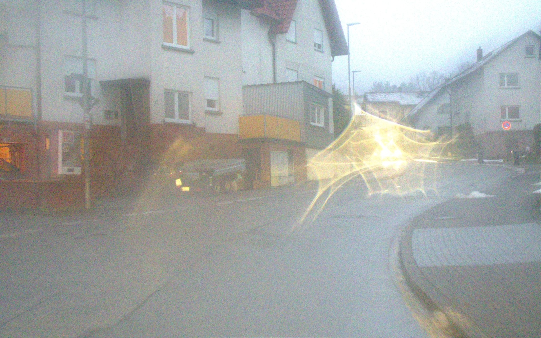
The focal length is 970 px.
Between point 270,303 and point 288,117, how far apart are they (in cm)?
3104

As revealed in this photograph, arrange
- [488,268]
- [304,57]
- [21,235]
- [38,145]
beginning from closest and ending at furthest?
[488,268], [21,235], [38,145], [304,57]

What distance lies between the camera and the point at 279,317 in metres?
8.67

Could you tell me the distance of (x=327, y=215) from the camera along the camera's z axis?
20785 mm

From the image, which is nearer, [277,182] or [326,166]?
[277,182]

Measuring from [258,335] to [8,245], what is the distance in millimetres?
7666

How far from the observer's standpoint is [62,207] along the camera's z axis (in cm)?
2225

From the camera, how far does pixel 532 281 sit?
10210 millimetres

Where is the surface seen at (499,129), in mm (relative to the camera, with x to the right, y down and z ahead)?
(17051, -2678, 71413)

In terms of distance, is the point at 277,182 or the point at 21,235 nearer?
the point at 21,235

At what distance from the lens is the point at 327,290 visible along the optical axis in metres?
10.4

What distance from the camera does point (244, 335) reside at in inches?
310

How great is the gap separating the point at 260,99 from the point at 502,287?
34.4 metres

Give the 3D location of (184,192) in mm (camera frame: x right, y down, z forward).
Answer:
(-2580, 824, 29700)

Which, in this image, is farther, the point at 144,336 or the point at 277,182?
the point at 277,182

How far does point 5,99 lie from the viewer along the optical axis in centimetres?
2930

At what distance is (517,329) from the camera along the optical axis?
7.57m

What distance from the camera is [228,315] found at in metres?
8.79

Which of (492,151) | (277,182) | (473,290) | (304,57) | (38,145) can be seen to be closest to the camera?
(473,290)

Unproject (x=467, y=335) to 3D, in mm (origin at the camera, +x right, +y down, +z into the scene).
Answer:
(1555, 1319, 7560)

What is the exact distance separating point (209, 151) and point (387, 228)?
17.4 m

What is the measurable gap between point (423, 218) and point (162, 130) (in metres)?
16.2

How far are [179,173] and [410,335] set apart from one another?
72.5ft
